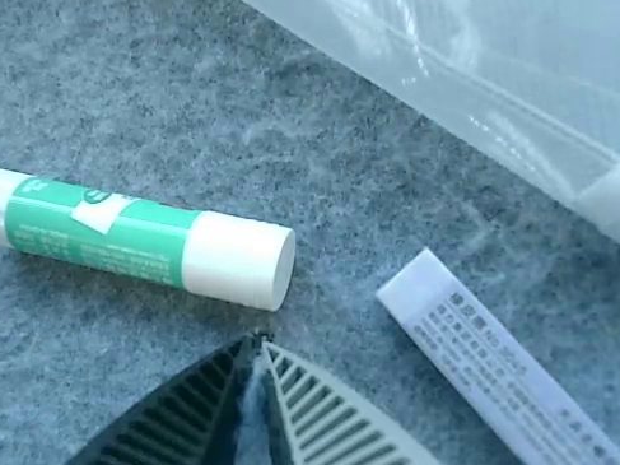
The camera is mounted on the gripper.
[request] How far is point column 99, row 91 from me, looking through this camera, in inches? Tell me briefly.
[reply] 6 inches from the camera.
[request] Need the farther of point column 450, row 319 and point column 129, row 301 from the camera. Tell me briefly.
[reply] Point column 129, row 301 is the farther one.
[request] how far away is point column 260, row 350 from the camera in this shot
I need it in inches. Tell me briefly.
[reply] Estimated at 5 inches.
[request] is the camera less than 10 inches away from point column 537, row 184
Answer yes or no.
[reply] yes
